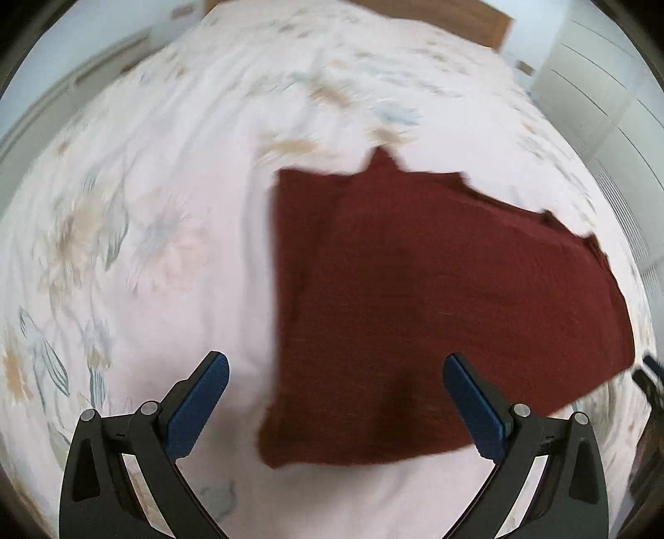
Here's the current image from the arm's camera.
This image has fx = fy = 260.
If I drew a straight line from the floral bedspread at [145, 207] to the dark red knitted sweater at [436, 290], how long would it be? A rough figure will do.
0.25 meters
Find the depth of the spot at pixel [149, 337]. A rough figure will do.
0.13 meters
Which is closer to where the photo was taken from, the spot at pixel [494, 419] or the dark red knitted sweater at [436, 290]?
the spot at pixel [494, 419]
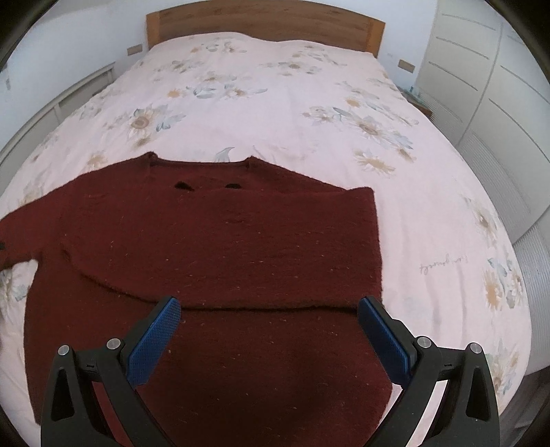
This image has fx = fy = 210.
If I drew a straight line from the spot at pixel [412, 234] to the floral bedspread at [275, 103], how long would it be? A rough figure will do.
0.43 meters
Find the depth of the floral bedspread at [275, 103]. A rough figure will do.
0.46 meters
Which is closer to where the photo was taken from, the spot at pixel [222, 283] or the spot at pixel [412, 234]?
the spot at pixel [222, 283]
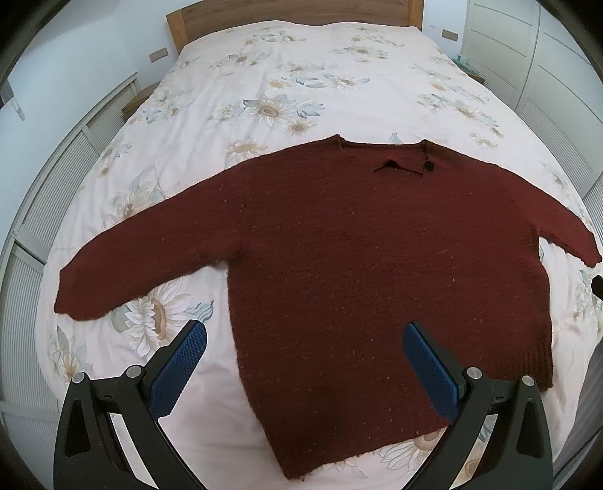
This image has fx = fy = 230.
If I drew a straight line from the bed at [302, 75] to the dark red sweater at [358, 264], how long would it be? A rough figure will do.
0.67 meters
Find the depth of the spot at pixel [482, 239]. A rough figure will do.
0.27 meters
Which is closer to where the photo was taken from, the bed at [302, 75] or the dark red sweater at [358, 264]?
the dark red sweater
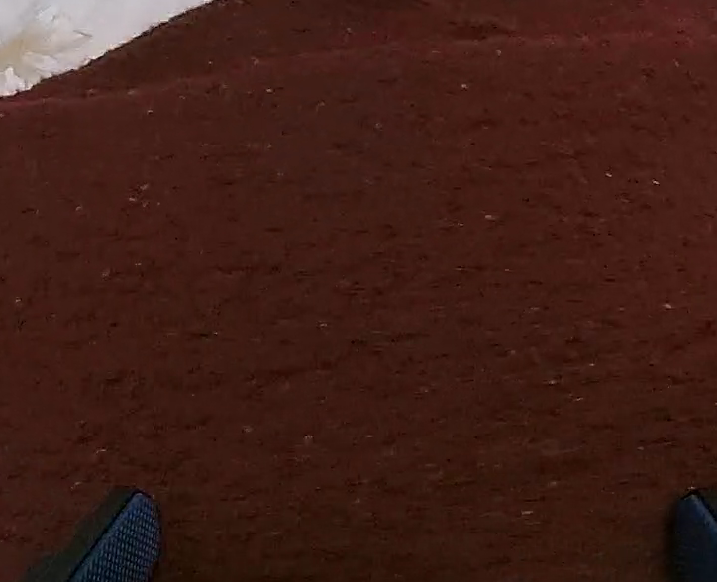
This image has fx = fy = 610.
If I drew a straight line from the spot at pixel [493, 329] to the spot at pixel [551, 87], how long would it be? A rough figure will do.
0.07 meters
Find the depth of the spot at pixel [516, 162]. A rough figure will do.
0.14 meters
